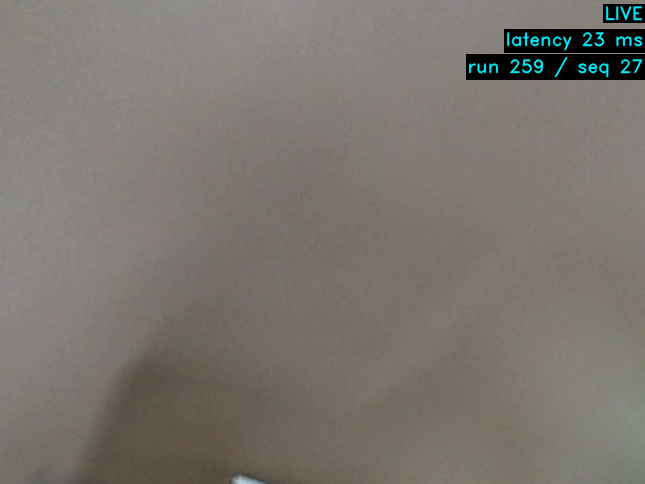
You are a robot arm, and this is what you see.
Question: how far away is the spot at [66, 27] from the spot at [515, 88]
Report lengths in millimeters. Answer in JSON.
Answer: {"answer_mm": 329}

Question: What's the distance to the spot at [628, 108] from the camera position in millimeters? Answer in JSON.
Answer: {"answer_mm": 584}

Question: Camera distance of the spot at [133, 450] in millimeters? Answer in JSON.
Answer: {"answer_mm": 616}

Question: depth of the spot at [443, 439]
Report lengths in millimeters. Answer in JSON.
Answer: {"answer_mm": 653}

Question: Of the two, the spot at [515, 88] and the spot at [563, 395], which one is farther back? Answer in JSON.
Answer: {"answer": "spot at [563, 395]"}

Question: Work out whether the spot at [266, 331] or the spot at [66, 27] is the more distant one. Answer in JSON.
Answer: {"answer": "spot at [266, 331]"}

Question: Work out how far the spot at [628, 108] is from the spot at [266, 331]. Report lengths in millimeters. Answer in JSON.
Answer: {"answer_mm": 336}

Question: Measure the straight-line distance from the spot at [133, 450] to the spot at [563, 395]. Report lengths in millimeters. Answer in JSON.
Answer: {"answer_mm": 379}

